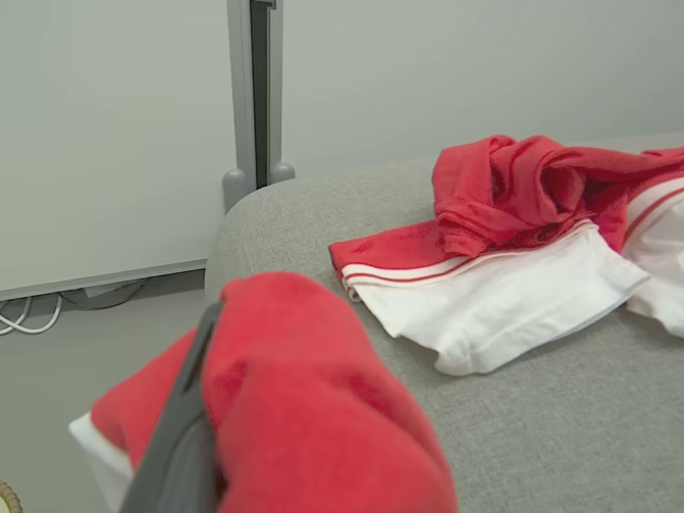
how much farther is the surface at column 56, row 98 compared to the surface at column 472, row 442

approx. 38.7cm

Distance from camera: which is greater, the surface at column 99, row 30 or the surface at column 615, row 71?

the surface at column 615, row 71

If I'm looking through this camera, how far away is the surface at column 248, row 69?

approx. 72.2cm

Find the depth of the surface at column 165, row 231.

approx. 80.4cm

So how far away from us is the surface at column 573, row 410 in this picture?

approx. 26.6cm

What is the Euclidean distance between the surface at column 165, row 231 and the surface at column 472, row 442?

approx. 67.3cm

